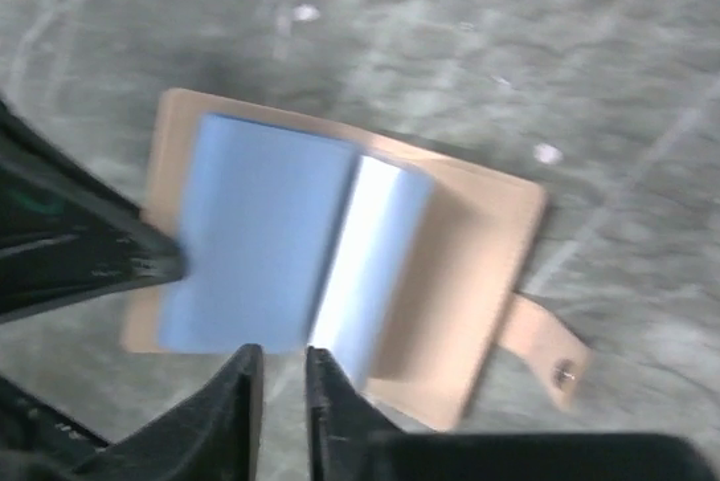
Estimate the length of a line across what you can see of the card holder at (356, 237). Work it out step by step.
True span ≈ 15.7 cm
Edges: (143, 213), (557, 319)
Span in the image = √((557 − 143)² + (319 − 213)²) = 427 px
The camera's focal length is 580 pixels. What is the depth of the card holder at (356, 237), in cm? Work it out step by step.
Depth = focal length × true span / span in the image = 580 × 15.7 / 427 = 21.3 cm
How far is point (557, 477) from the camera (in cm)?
3.2
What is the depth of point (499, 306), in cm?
22.1
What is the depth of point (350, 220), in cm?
22.7
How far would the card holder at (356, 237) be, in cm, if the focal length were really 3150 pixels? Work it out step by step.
Depth = focal length × true span / span in the image = 3150 × 15.7 / 427 = 115.8 cm
